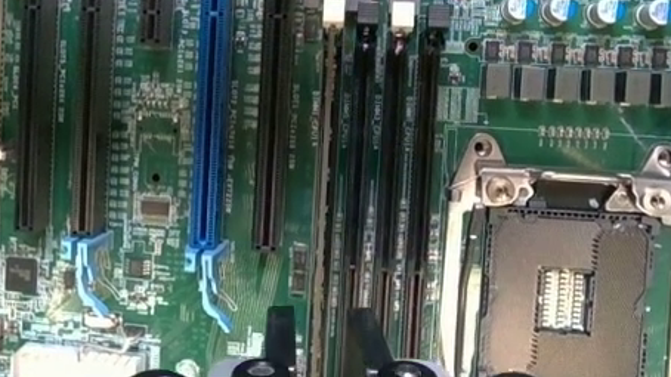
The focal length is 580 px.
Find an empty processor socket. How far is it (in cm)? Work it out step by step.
Position in the image: (565, 284)
Endpoints: (487, 292), (639, 303)
Apparent size = √((639 - 487)² + (303 - 292)²) = 152 px
Real size ≈ 4.7 cm
Distance from the camera = focal length · real size / apparent size = 580 · 4.7 / 152 = 17.9 cm
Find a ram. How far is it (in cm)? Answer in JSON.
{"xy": [322, 221], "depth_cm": 19.1}
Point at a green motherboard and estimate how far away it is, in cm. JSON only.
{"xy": [160, 145], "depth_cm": 19.9}
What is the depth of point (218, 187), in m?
0.19
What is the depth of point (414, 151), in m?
0.19
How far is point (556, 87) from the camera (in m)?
0.18
